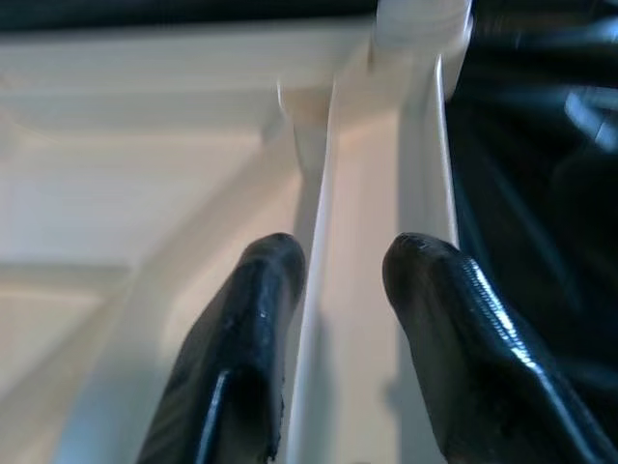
- distance camera to point (257, 272): 7.6cm
- straight-line distance point (266, 264) to point (376, 155): 13.4cm
- point (376, 155) z distance from camera: 19.7cm
- point (266, 264) or point (397, 197) in front: point (266, 264)
- point (387, 271) depth from viewpoint: 10.0cm
- point (353, 163) z distance from camera: 19.4cm
